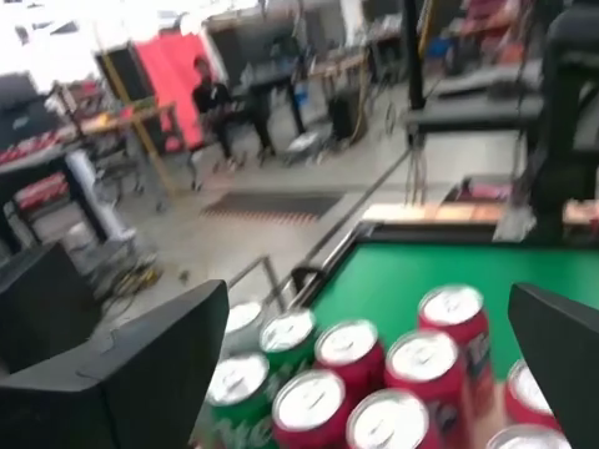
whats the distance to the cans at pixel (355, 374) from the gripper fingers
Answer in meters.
The gap is 0.251 meters.
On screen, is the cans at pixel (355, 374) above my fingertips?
No.
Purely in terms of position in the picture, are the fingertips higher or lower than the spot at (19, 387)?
In the picture, the fingertips appear higher than the spot at (19, 387).
